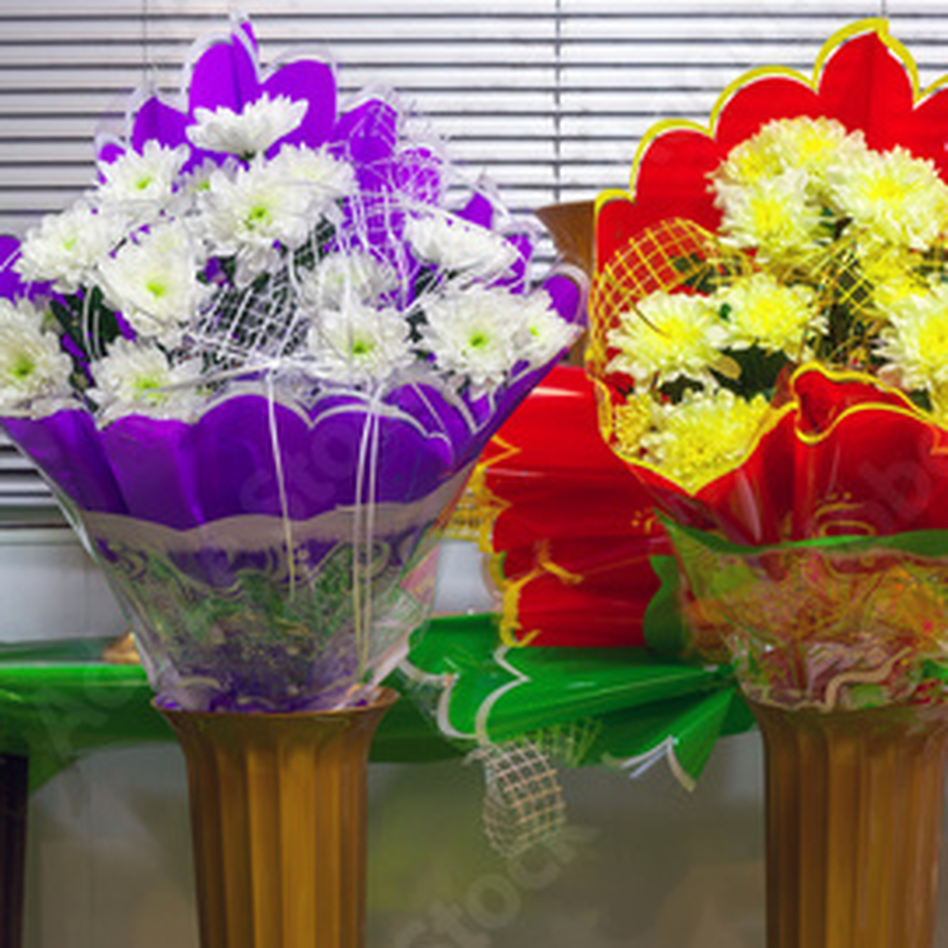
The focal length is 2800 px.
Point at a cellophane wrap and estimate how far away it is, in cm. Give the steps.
Pixel: (260, 376)
Endpoints: (246, 26), (253, 704)
Size in pixels = √((253 - 246)² + (704 - 26)²) = 678 px
True size ≈ 37.6 cm
Depth = focal length · true size / size in pixels = 2800 · 37.6 / 678 = 155.3 cm
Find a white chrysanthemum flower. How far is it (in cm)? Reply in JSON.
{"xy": [893, 201], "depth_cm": 159.4}
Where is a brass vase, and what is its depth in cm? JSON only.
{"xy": [851, 907], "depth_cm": 166.3}
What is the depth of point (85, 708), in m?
2.081
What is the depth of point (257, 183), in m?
1.533
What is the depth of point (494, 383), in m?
1.544
